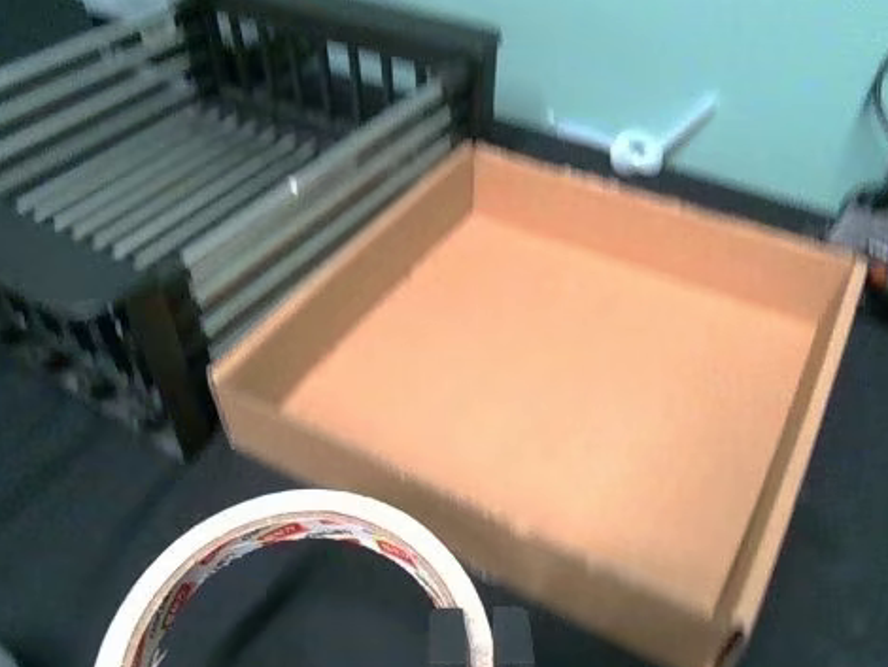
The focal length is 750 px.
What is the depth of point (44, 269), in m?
0.24
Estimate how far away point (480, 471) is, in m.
0.29
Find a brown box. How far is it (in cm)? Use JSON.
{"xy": [567, 365], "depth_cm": 32.8}
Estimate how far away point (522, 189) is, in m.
0.39
